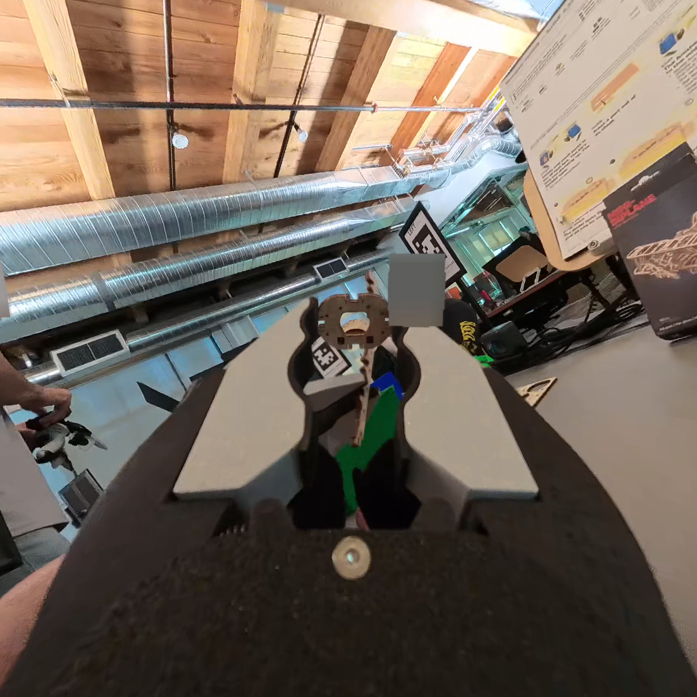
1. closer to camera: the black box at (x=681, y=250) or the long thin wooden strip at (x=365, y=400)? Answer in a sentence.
Of the black box at (x=681, y=250) and the long thin wooden strip at (x=365, y=400), the camera is closer to the long thin wooden strip.
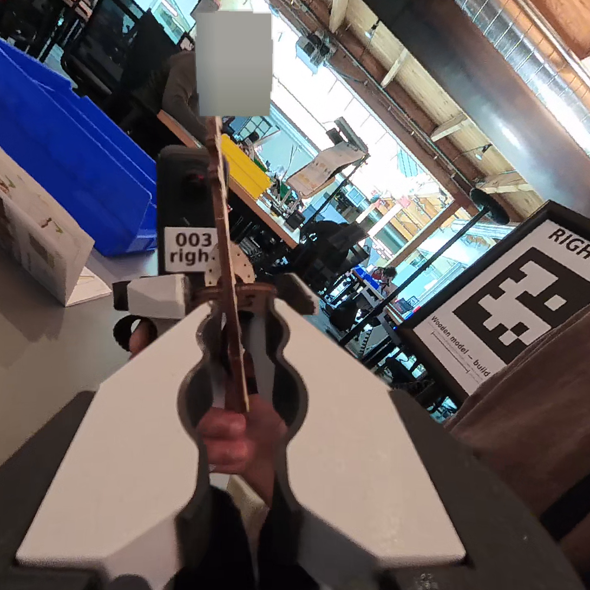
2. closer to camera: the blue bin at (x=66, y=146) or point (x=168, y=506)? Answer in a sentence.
Of the blue bin at (x=66, y=146) and point (x=168, y=506), the camera is closer to point (x=168, y=506).
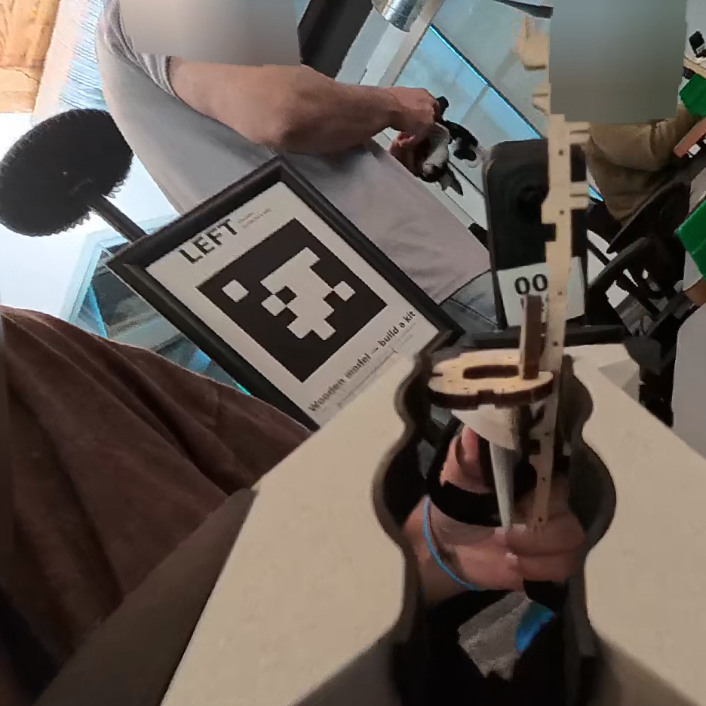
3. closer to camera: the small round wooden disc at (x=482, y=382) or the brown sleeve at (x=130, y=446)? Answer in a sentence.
Of the small round wooden disc at (x=482, y=382) and the brown sleeve at (x=130, y=446), the camera is closer to the small round wooden disc.
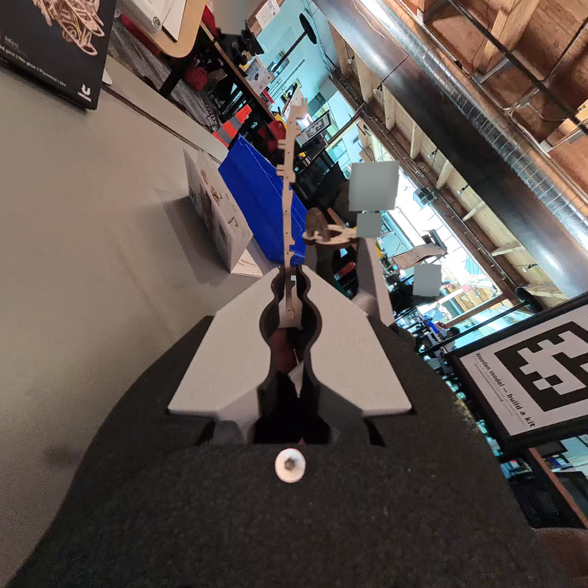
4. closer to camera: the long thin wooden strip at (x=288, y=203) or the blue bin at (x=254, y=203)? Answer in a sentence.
Of the long thin wooden strip at (x=288, y=203) and the blue bin at (x=254, y=203), the camera is closer to the long thin wooden strip.
